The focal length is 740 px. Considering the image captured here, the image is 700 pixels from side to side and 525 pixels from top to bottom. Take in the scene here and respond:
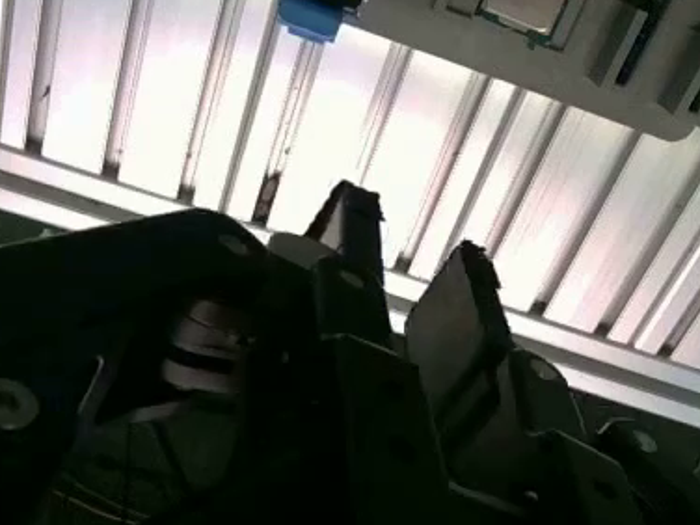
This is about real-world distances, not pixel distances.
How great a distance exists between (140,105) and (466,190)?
16.8 cm

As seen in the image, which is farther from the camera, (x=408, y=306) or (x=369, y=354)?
(x=408, y=306)

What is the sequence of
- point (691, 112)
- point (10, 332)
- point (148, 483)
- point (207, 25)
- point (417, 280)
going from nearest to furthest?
point (10, 332) → point (691, 112) → point (207, 25) → point (417, 280) → point (148, 483)

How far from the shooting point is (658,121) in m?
0.350

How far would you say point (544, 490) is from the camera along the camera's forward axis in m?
0.094

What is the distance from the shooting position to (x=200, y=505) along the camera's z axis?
0.073 m

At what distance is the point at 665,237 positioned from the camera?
1.265ft

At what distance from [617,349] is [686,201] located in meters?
0.091

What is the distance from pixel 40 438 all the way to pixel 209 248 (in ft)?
0.144

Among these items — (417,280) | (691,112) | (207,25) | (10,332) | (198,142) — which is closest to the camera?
(10,332)

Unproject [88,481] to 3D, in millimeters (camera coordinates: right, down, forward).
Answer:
(-564, 472, 1571)

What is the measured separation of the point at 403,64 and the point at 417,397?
28.4 cm

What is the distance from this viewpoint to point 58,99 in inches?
14.50

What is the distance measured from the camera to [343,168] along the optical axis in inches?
14.87

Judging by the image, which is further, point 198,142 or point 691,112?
point 198,142

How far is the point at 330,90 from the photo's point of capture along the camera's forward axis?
0.360 m

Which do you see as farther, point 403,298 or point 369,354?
point 403,298

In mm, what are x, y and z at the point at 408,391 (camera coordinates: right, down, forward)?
(7, 16, 91)

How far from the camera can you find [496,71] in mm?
343

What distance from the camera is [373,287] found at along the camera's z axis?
0.118 metres

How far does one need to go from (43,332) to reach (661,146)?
0.345 metres

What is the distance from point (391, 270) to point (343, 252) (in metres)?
0.268

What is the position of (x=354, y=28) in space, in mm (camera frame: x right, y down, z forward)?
(2, -107, 346)
